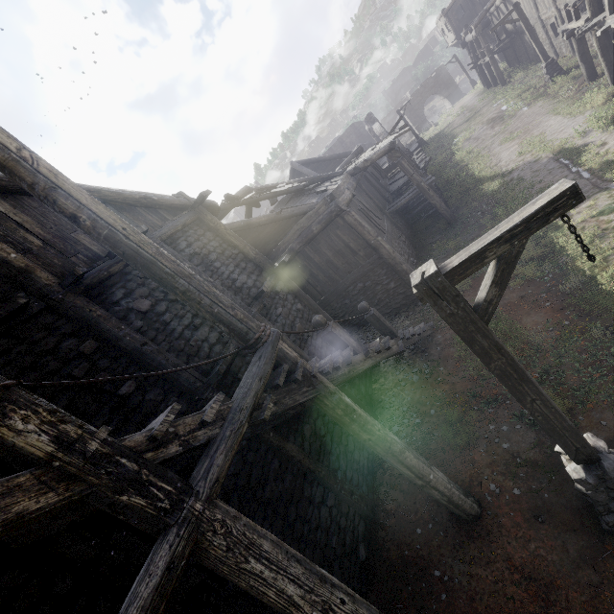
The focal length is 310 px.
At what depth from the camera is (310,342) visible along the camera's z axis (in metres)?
8.97

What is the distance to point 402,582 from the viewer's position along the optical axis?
18.3 ft

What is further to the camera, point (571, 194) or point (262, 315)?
point (262, 315)

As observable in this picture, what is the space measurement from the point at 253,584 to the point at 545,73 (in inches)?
1033

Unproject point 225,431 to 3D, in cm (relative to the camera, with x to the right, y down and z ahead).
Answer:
(-84, 129, 319)

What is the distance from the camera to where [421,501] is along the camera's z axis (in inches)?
255

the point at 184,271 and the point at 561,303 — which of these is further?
the point at 561,303

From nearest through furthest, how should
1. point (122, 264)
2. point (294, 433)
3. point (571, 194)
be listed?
point (571, 194), point (122, 264), point (294, 433)

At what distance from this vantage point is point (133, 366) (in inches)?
205

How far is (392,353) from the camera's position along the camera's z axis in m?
7.02

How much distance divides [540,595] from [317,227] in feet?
35.0

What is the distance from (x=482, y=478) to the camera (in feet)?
19.9

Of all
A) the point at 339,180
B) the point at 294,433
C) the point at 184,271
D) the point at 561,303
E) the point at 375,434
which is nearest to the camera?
the point at 184,271

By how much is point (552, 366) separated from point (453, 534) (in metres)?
4.05

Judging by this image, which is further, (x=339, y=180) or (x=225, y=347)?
(x=339, y=180)

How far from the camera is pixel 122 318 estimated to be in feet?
18.3

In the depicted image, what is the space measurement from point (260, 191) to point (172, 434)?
1296 cm

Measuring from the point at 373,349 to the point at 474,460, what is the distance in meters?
3.11

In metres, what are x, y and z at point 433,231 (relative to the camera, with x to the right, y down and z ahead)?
(6.59, -3.94, 16.05)

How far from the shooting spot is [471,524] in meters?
5.60

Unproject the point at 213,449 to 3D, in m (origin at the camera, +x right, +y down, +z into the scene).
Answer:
(-0.92, 1.39, 3.01)

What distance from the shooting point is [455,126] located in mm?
28172

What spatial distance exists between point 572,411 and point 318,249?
899 cm
